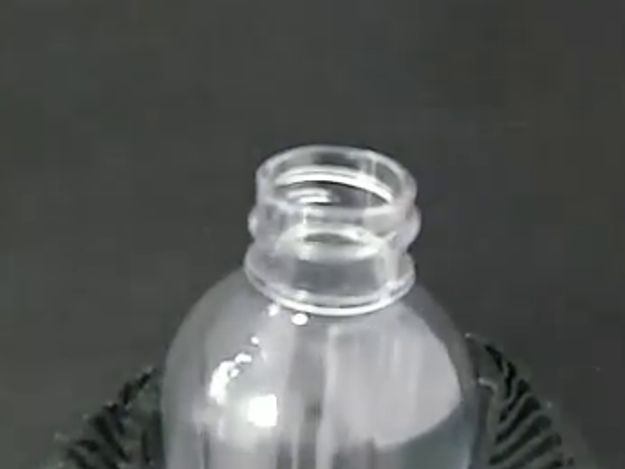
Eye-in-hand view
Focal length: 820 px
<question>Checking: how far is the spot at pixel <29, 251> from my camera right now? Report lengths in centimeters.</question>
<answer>22.6</answer>
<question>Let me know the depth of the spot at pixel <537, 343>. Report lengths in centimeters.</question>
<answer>23.5</answer>
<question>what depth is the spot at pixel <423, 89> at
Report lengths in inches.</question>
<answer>8.8</answer>
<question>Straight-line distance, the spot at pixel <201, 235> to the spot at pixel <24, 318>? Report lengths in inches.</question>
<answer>2.1</answer>
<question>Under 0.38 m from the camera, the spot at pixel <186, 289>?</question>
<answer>yes</answer>
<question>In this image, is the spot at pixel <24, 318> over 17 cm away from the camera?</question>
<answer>yes</answer>
